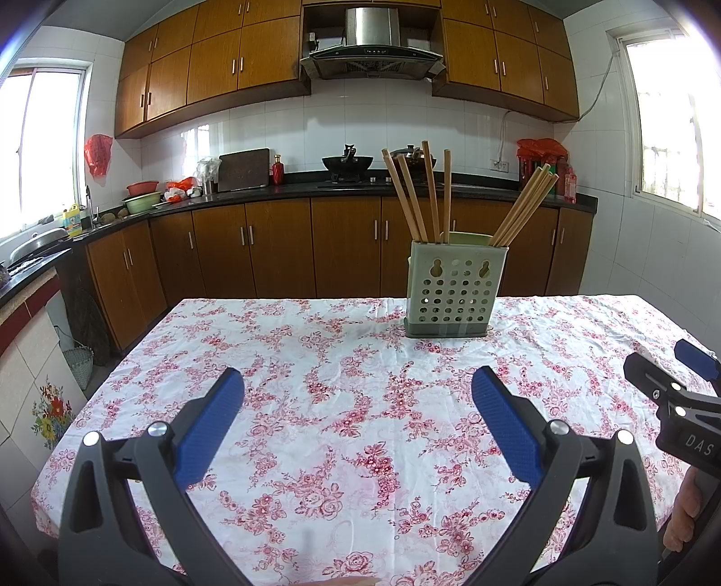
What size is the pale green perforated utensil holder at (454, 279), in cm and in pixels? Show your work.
Real span ~ 14.4 cm
Opposite edges: (451, 337), (460, 232)
Span in the image = sqrt((460 - 451)**2 + (337 - 232)**2) = 105 px
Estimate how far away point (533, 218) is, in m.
1.322
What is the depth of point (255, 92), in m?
1.268
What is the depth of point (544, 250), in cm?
139.9
